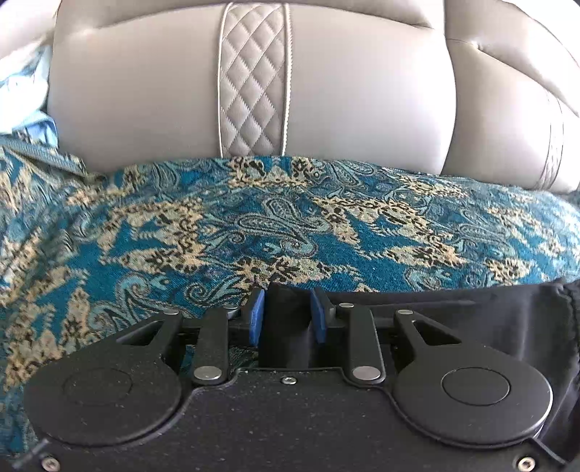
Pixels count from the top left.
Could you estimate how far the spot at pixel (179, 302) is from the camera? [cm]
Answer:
17.9 cm
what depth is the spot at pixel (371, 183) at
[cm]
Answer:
33.2 cm
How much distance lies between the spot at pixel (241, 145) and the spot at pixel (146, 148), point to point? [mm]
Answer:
132 mm
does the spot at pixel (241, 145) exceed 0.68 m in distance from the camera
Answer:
No
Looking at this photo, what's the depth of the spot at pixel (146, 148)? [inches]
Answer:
12.6 in
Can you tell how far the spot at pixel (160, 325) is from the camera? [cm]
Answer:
8.6 cm
